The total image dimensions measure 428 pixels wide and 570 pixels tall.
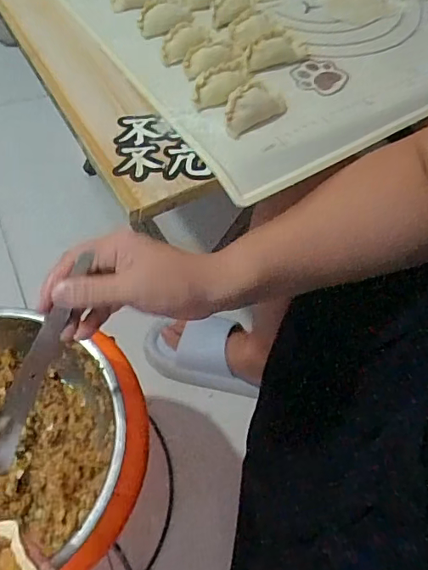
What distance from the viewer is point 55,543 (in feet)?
1.358

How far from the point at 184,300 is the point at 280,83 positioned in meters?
0.216

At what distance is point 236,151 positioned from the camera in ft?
1.238

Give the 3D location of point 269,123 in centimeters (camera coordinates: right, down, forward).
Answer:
(4.5, -13.1, 40.0)

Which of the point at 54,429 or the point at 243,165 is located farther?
the point at 54,429

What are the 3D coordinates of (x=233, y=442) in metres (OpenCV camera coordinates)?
(0.031, 0.250, 0.826)

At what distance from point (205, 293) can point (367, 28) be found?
33.3cm

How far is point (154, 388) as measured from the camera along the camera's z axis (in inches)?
32.29

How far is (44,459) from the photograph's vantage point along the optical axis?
46.1cm

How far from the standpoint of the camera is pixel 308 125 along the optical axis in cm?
40.5

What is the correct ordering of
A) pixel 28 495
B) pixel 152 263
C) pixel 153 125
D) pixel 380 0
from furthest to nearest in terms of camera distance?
pixel 380 0 > pixel 28 495 > pixel 153 125 > pixel 152 263

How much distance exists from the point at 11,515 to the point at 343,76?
475 mm

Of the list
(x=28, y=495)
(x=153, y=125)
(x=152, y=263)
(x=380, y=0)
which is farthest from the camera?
(x=380, y=0)

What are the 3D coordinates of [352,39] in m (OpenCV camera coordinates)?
(0.134, -0.237, 0.473)

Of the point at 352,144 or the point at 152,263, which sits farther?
the point at 352,144

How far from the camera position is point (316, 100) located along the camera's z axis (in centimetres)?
42.4

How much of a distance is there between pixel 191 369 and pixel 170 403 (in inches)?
2.64

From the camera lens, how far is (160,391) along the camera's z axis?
822mm

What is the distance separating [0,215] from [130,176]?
2.480ft

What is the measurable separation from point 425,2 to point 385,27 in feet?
0.226

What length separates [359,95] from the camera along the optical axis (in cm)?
42.8

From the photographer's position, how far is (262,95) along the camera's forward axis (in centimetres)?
40.1

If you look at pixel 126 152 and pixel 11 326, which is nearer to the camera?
pixel 126 152
